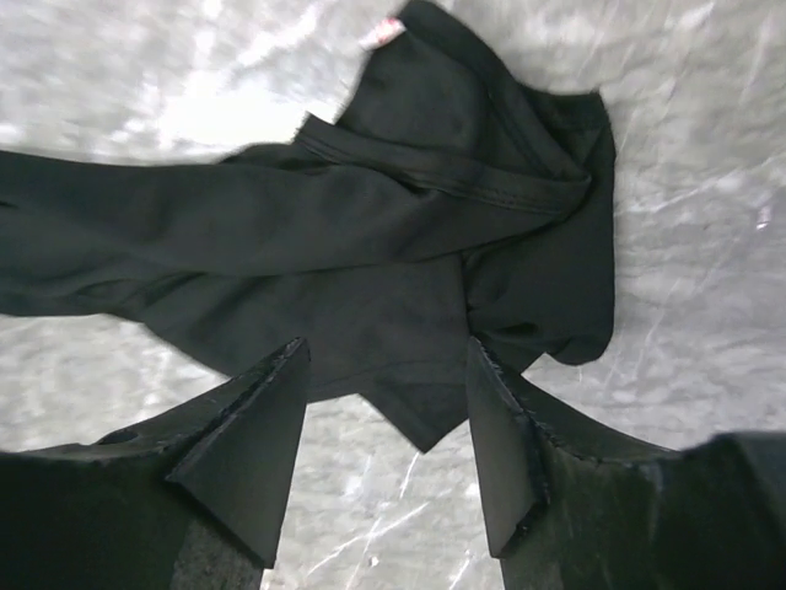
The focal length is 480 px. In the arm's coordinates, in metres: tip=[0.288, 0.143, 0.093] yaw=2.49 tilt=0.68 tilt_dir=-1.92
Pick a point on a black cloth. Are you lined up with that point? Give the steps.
Black cloth: at (424, 221)
Spot straight below the gripper: (430, 296)
Gap right in the picture: about 0.002 m
Gap up in the picture: about 0.035 m
Picture right, in the arm's axes = (cos(yaw), sin(yaw)) = (cos(2.49), sin(2.49)) = (-0.795, 0.606)
Picture up, in the arm's axes = (-sin(yaw), cos(yaw)) = (-0.606, -0.795)
Move = gap right * picture right + gap up * picture up = 0.002 * (-0.795, 0.606) + 0.035 * (-0.606, -0.795) = (-0.023, -0.027) m
Goal = tip + move = (0.288, 0.143) + (-0.023, -0.027) = (0.265, 0.116) m
Length of the move = sqrt((-0.023)^2 + (-0.027)^2) = 0.035 m
Lined up (within 0.02 m)? 0.035 >= 0.02, so no
